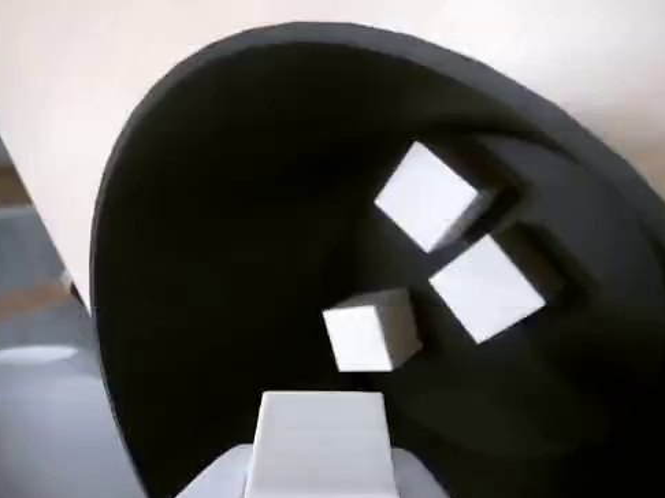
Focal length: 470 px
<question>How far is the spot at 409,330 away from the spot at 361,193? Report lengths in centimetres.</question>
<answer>Best guess: 6.3cm.</answer>
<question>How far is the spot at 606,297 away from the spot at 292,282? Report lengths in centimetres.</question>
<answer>Best guess: 12.2cm.</answer>
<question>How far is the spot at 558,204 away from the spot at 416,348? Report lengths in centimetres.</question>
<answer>Best guess: 8.0cm.</answer>
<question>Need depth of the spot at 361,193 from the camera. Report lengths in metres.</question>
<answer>Close to 0.211m.</answer>
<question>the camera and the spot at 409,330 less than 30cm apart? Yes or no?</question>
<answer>yes</answer>
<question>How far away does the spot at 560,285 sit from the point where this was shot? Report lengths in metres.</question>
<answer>It's roughly 0.173m from the lens.</answer>
